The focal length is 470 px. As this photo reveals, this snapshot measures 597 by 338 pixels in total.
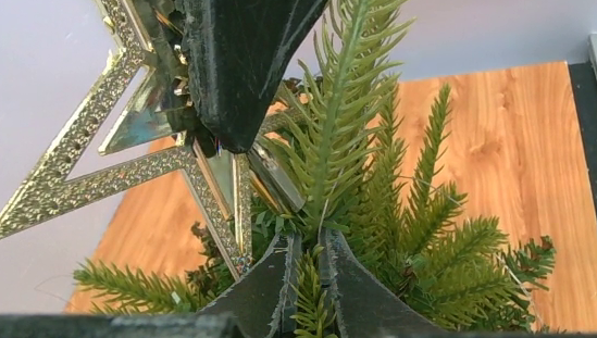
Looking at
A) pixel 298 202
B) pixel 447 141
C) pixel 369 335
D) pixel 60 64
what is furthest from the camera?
pixel 60 64

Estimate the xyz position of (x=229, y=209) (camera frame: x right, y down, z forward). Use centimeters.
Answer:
(-1.5, 0.9, 10.6)

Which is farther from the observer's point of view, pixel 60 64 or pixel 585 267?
pixel 60 64

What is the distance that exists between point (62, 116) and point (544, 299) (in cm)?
69.3

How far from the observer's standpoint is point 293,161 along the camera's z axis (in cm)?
11.7

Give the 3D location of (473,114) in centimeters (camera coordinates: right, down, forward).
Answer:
(24.8, -7.7, 65.6)

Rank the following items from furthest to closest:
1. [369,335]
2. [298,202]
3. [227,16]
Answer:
[298,202] > [227,16] > [369,335]

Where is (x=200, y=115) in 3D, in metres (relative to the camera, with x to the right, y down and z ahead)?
(-0.019, -0.010, 0.094)

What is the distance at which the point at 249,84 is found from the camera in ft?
0.317

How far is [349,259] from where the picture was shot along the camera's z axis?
108 millimetres

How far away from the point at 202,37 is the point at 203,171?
2.8cm

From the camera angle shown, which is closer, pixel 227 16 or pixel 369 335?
pixel 369 335

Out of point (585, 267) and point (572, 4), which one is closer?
point (585, 267)

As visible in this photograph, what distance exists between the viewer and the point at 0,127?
635 millimetres

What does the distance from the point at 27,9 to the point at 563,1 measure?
760mm

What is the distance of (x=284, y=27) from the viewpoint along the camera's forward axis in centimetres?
10.8

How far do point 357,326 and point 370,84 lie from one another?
58mm

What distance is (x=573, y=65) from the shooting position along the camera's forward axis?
664 millimetres

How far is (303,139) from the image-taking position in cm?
11.4

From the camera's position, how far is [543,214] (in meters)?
0.524

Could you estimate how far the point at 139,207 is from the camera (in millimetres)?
786

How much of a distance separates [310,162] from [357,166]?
12 millimetres

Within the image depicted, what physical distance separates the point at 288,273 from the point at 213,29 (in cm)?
5.1
